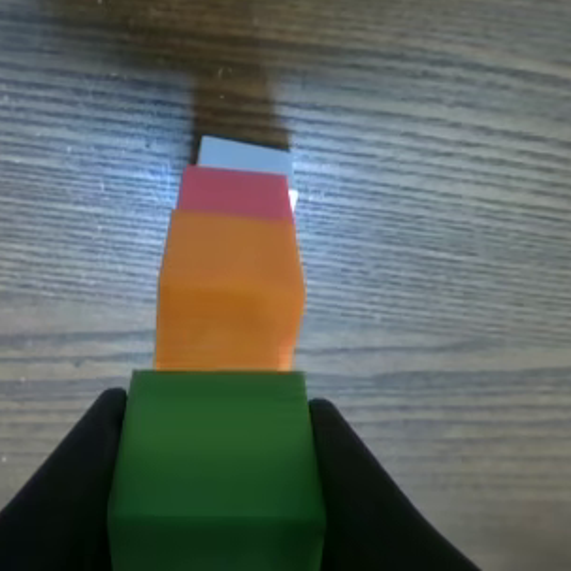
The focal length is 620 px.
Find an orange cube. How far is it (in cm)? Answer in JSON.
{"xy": [230, 279], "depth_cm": 11.0}
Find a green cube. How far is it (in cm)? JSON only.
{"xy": [213, 502], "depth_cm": 7.3}
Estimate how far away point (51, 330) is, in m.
0.210
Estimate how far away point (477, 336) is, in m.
0.207
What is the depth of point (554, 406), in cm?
22.2
